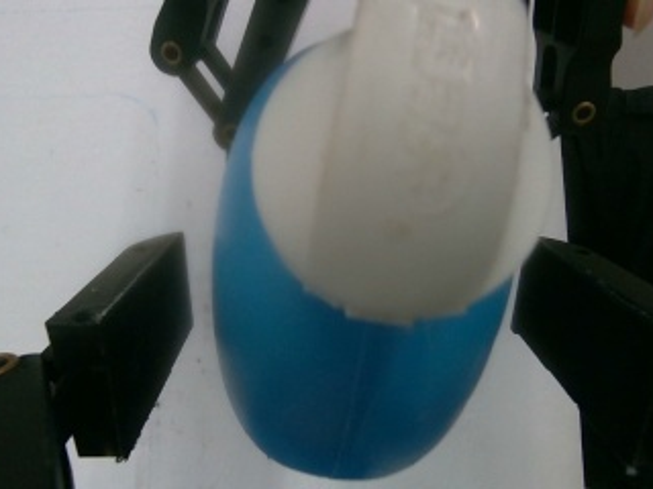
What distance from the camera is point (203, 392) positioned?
0.999 ft

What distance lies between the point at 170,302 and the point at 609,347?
8.2cm

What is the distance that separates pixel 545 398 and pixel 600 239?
210mm

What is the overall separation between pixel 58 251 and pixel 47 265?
0.042ft

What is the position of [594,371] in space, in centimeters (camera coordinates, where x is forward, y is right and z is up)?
(8.1, 4.8, -2.3)

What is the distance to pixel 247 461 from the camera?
29.9cm

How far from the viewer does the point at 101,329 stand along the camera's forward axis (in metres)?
0.07

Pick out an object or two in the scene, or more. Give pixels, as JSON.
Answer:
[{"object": "white cap", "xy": [407, 164]}]

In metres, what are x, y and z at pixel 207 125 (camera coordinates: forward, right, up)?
(0.331, -0.091, 0.091)

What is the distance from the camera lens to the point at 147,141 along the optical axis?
0.33m

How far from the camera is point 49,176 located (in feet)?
1.06

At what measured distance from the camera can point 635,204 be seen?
438 mm

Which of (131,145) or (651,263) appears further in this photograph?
(651,263)

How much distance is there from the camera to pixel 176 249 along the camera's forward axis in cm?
9.4

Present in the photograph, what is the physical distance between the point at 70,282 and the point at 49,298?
0.061ft

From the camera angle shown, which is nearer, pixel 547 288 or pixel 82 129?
pixel 547 288

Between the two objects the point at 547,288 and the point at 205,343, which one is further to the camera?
the point at 205,343

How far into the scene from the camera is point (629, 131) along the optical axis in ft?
1.46
